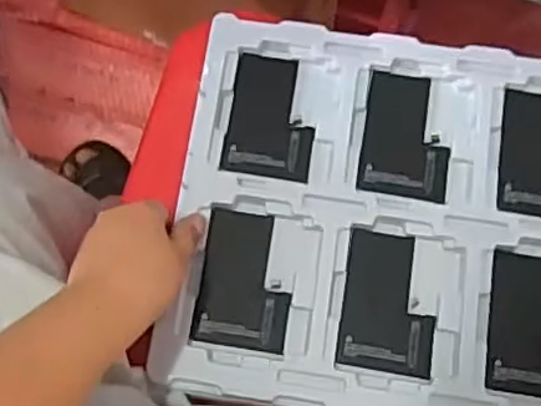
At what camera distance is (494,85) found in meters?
0.56

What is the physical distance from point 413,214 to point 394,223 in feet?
0.05

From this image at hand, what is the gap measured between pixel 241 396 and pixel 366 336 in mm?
95

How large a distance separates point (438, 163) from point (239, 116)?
0.15 metres

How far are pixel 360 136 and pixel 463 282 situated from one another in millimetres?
127

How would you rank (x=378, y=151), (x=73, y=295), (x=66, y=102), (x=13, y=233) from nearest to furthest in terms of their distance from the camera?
(x=73, y=295), (x=13, y=233), (x=378, y=151), (x=66, y=102)

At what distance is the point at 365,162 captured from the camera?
54.6 cm

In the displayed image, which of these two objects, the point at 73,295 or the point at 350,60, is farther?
the point at 350,60

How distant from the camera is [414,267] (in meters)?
0.53

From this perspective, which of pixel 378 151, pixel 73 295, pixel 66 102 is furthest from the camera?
pixel 66 102

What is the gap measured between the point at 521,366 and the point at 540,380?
14mm

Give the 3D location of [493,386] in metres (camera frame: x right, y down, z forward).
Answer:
(0.147, 0.121, 0.503)

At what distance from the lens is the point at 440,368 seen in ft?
1.66

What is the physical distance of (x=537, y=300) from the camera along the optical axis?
52.1 centimetres

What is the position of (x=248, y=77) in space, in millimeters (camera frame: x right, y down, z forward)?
(-17, -95, 567)

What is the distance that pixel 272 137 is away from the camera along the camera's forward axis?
55.3 cm

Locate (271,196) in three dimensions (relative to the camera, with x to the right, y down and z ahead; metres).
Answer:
(0.001, -0.005, 0.537)

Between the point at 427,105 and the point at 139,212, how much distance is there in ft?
0.77

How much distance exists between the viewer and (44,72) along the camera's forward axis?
1085 mm

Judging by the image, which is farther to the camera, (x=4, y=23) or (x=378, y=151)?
(x=4, y=23)

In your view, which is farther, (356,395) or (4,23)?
(4,23)

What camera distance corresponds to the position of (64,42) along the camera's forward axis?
42.93 inches

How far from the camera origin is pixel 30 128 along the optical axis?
105.5cm
